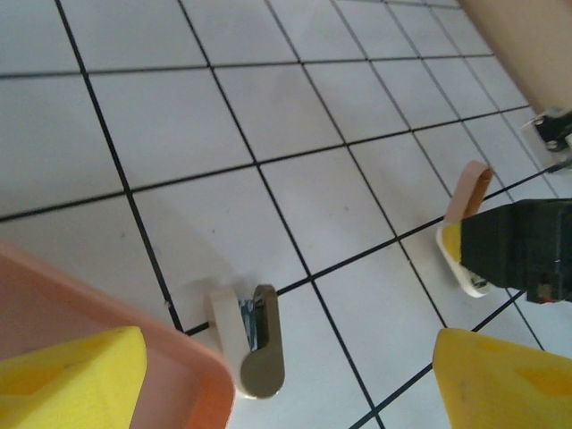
Question: camera to the dark shiny strip located at x=252, y=324 distance pls
No need to be exact. Spell it out.
Answer: Eight inches.

Question: How far apart, point to point, are the dark shiny strip located at x=252, y=324 and the pink tray located at x=81, y=299? No need to be exact. Spell it out.
Answer: Four inches.

Question: Taking depth into account, what's the distance between the spot at x=117, y=35 and the spot at x=504, y=107? No need to be exact. Spell it out.
Answer: Twenty inches.

Question: i need the depth for the pink tray located at x=81, y=299
No need to be exact. Spell it out.
Answer: Seven inches.

Question: Give the depth of the spot at x=328, y=371 relative to the camera. No need to be exact. Spell it out.
Answer: Nine inches.

Question: How far are the spot at x=553, y=373 and the spot at x=328, y=371 from each other? No need to be exact. Spell it out.
Answer: Seven inches.

Question: distance from camera to the spot at x=504, y=107? No need to be exact. Spell it out.
Answer: Twenty inches.

Question: Range to the spot at x=13, y=280? No need to be exact. Spell it out.
Answer: Seven inches.

